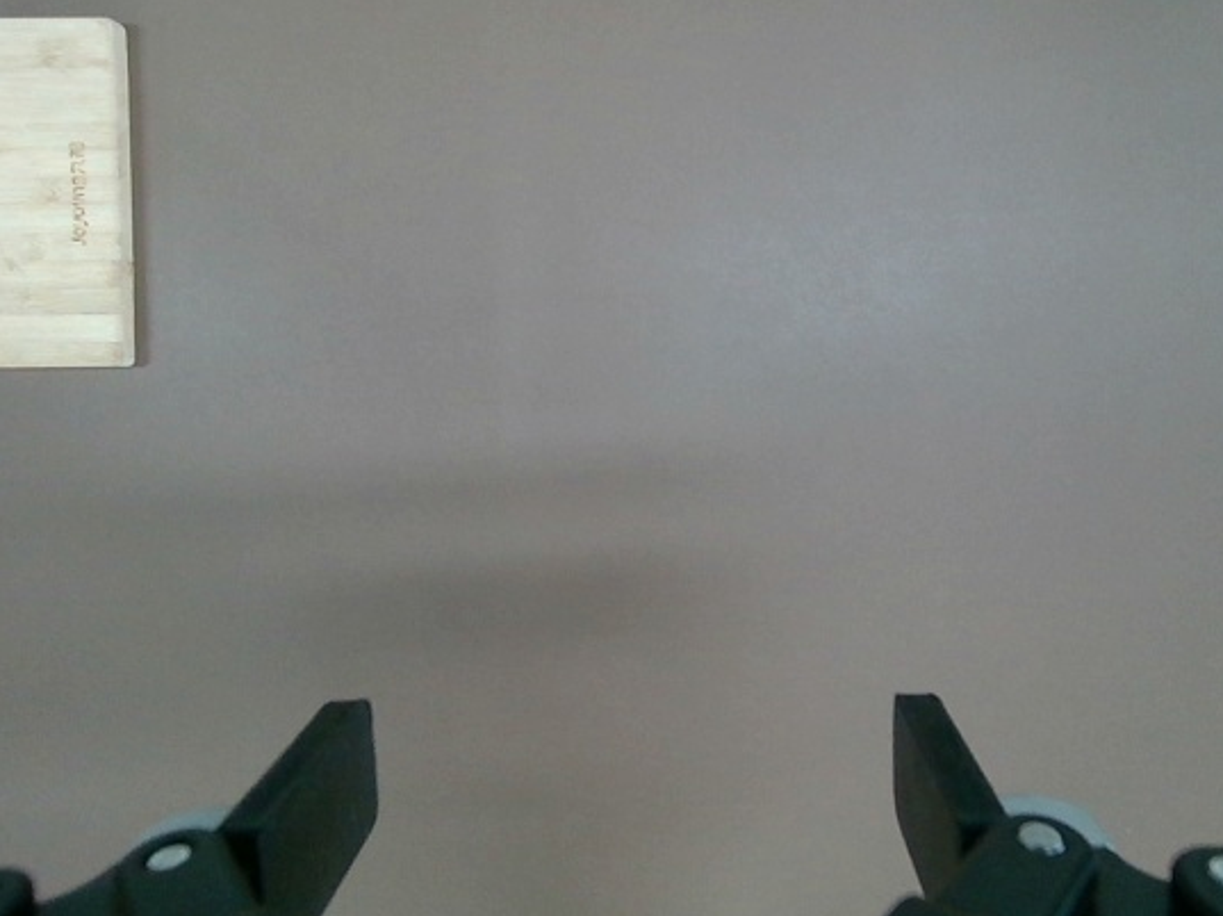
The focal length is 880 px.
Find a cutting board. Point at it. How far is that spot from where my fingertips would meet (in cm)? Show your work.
Where the fingertips would meet: pixel (635, 712), depth: about 16.4 cm
Cutting board: pixel (46, 290), depth: about 60.4 cm
Forward = object depth - fingertip depth = 60.4 - 16.4 = 44.0 cm
Right of the fingertips: about -43.7 cm
Down from the fingertips: about -12.9 cm
Distance = sqrt(forward^2 + right^2 + down^2) = sqrt(44.0^2 + (-43.7)^2 + (-12.9)^2) = 63.3 cm
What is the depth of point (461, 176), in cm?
61.1
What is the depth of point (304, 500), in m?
0.622
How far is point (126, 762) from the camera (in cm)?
63.2
